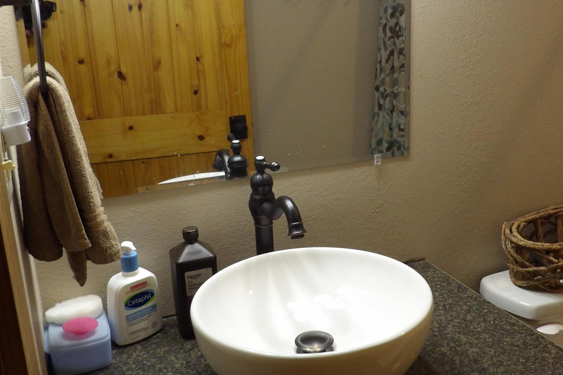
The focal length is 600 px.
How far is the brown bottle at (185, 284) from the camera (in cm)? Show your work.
Endpoints: (184, 228), (193, 338)
True size ≈ 21.5 cm
Size in the image = √((193 - 184)² + (338 - 228)²) = 110 px
Distance from the camera = focal length × true size / size in the image = 600 × 21.5 / 110 = 117.3 cm
